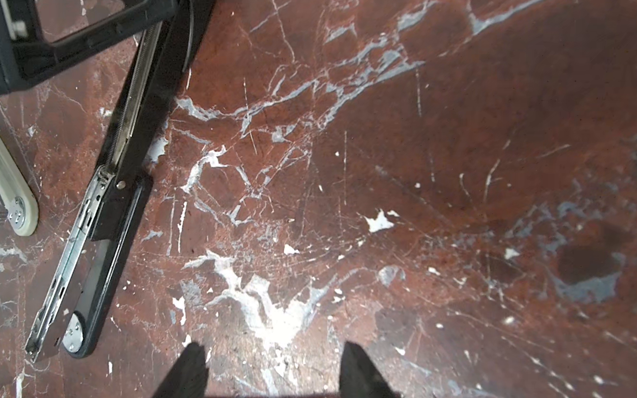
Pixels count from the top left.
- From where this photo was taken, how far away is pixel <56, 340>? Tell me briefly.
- About 224 mm from the camera.
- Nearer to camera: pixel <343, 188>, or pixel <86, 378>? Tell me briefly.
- Pixel <343, 188>, I think.
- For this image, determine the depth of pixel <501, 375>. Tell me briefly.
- Maybe 150 mm.
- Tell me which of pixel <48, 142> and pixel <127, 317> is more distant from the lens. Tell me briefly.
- Pixel <48, 142>, it's more distant.
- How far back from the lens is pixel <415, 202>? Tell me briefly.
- 159 mm from the camera.
